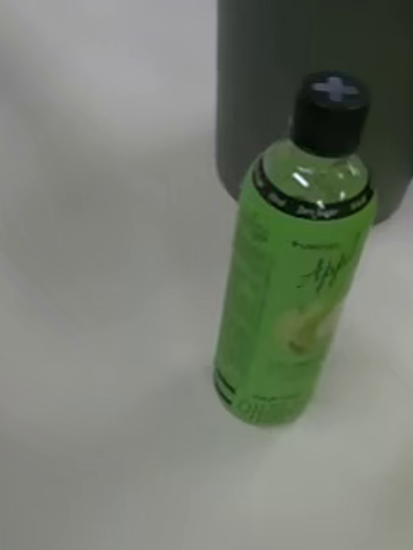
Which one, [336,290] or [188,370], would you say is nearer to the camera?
[336,290]

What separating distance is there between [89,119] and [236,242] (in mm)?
331

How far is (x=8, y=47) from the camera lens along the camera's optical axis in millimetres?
720

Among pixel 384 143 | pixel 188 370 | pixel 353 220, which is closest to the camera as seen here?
pixel 353 220

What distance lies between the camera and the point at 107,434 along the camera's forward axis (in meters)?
0.418

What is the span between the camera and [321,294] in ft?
1.150

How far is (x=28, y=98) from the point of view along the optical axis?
0.660 m

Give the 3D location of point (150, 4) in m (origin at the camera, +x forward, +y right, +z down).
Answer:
(0.801, -0.060, -0.282)

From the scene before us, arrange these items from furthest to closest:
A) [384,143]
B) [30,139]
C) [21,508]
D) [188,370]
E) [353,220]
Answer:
1. [30,139]
2. [384,143]
3. [188,370]
4. [21,508]
5. [353,220]

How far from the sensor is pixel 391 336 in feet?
1.624

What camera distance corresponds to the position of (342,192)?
322mm

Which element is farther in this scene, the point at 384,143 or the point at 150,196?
the point at 150,196

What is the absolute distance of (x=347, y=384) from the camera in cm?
46.2

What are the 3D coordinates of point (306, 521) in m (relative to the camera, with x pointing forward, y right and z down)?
(0.390, 0.056, 0.136)

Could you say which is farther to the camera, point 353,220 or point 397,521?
point 397,521

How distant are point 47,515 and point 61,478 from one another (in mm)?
24

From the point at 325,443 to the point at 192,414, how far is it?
0.081 metres

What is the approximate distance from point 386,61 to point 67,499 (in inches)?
12.38

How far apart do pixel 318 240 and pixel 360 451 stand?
0.531 feet

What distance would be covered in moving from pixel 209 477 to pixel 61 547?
0.092 metres

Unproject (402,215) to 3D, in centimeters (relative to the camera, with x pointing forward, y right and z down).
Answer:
(59.1, 15.5, -4.6)

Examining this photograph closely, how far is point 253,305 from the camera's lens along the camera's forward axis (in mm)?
364

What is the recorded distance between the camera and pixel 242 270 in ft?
1.179
